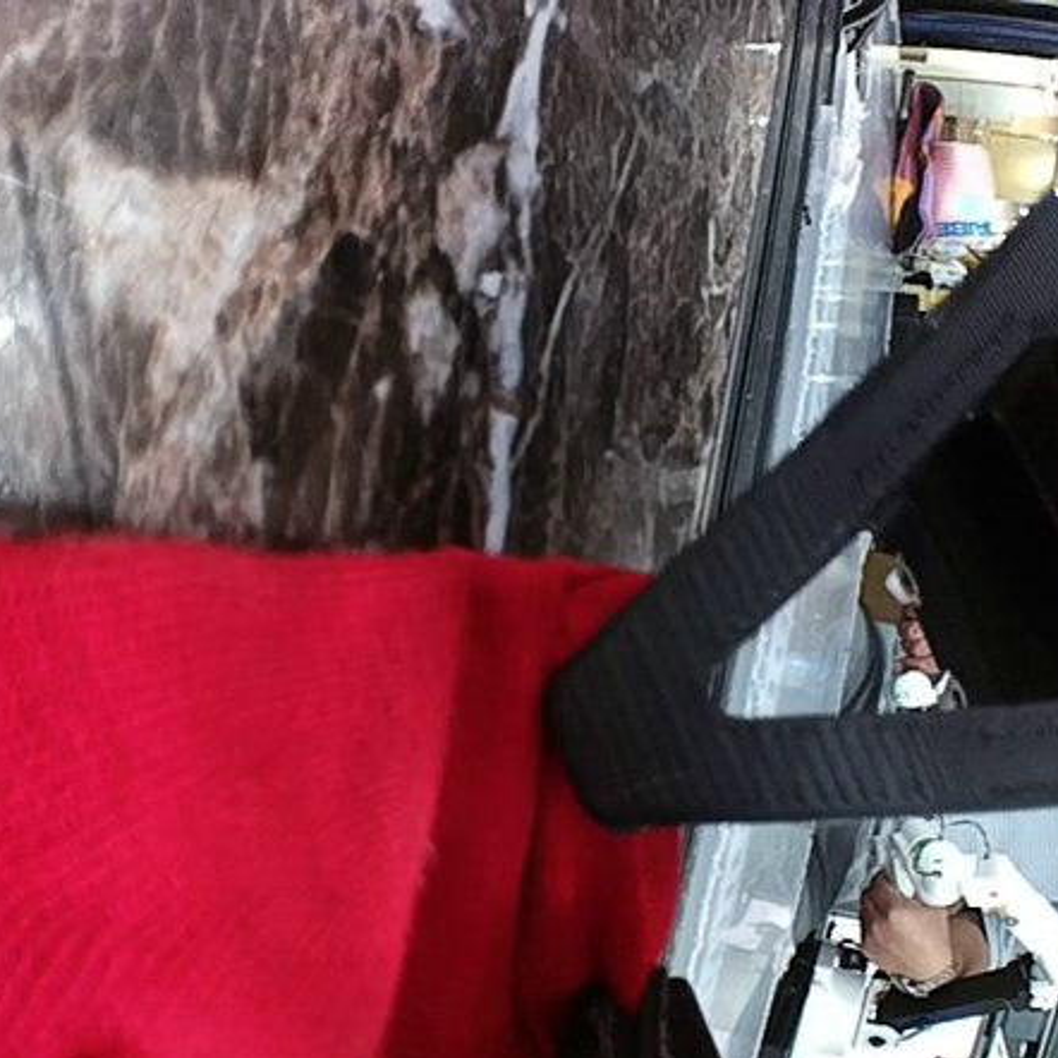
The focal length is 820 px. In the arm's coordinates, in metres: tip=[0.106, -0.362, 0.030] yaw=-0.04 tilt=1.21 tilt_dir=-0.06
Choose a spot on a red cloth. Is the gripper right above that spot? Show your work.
Red cloth: pixel (240, 862)
Going straight down, the gripper lands at: (634, 1005)
Gap right in the image ≈ -0.035 m
Gap up in the image ≈ 0.052 m
Image right, in the arm's axes = (cos(yaw), sin(yaw)) = (cos(-0.04), sin(-0.04)) = (0.999, -0.040)
Image up, in the arm's axes = (-sin(yaw), cos(yaw)) = (0.040, 0.999)
Move = gap right × image right + gap up × image up = -0.035 × (0.999, -0.040) + 0.052 × (0.040, 0.999) = (-0.033, 0.053) m
New position = tip + move = (0.106, -0.362) + (-0.033, 0.053) = (0.073, -0.309) m
Length of the move = √((-0.033)² + 0.053²) = 0.062 m
Lined up (within 0.02 m)? 0.062 ≥ 0.02, so no
